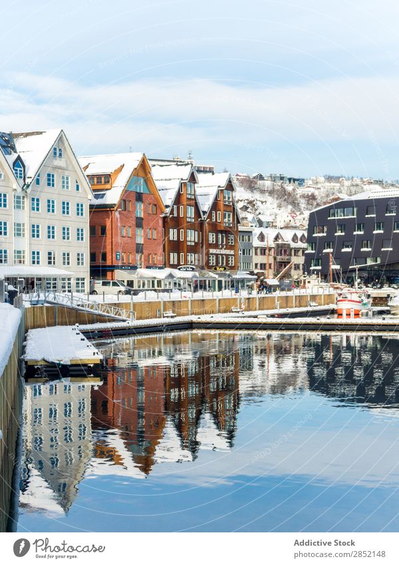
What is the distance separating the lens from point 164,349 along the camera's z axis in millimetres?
64500

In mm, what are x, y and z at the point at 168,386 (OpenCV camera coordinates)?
(-1746, 5859, 44125)

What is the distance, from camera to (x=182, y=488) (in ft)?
79.6

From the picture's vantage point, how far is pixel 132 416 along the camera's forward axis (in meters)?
35.4

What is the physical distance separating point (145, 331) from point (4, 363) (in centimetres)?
5600

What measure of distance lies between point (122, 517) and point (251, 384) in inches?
960

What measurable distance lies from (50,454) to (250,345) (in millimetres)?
40830

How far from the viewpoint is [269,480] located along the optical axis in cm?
2523

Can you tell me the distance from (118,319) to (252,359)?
23076mm

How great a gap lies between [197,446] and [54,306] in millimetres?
40586

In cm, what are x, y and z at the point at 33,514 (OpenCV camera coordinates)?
(-459, 642, 2162)

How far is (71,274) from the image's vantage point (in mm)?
71750

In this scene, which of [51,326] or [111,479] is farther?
[51,326]

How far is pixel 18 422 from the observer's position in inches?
1323

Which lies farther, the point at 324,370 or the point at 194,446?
the point at 324,370

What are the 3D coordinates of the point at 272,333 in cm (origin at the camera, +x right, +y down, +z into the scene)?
(744, 523, 7988)

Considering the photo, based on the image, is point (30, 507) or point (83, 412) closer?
point (30, 507)

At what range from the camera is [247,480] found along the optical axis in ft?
82.6

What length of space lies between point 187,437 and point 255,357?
29.2 metres

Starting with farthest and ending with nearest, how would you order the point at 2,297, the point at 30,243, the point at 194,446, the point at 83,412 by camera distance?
the point at 30,243 → the point at 2,297 → the point at 83,412 → the point at 194,446

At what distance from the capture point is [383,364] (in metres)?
54.8

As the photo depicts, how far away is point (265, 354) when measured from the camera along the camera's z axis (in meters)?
61.6

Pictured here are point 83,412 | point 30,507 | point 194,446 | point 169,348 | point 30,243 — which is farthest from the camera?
point 30,243
